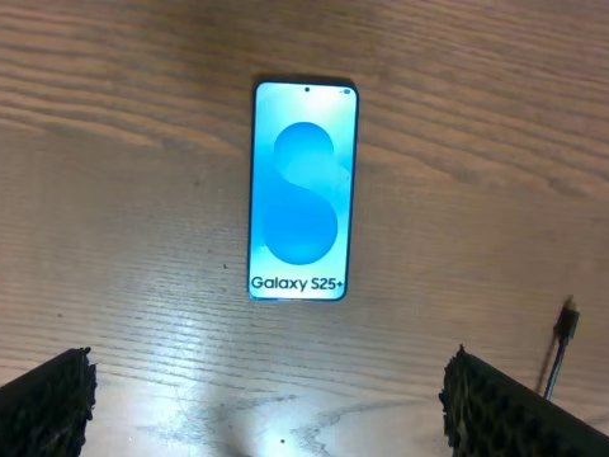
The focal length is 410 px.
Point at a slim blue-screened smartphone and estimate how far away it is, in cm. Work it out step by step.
Location: (307, 109)
Edges: (299, 299), (306, 82)
Apparent span = sqrt((306 - 299)^2 + (299 - 82)^2) = 217 px
Actual span: about 15.7 cm
Distance = focal length * actual span / apparent span = 410 * 15.7 / 217 = 29.7 cm
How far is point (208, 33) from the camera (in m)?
0.286
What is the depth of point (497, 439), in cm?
7.6
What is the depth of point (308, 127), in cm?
29.3
